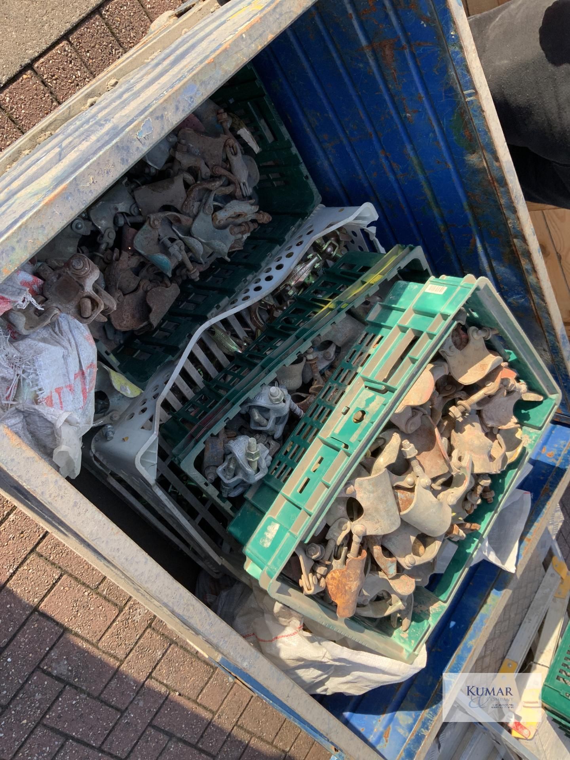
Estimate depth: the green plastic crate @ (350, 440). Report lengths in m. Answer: About 0.980 m from the camera.
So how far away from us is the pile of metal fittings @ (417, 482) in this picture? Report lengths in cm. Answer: 101.9 cm.
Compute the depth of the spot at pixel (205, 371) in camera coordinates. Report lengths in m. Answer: Somewhere near 1.120 m.
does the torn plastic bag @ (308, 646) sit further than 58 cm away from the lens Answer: Yes.
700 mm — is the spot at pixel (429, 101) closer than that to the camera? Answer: No.
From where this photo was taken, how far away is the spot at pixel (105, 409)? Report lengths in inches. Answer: The camera is 40.7 in from the spot at pixel (105, 409).
